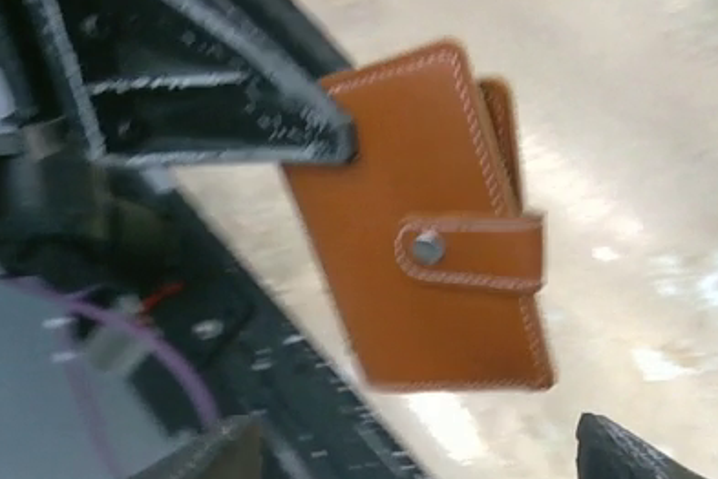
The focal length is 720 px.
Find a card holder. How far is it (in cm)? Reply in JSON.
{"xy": [428, 242], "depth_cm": 20.5}
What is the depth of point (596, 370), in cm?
40.8
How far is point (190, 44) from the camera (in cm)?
20.0
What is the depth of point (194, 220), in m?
0.534
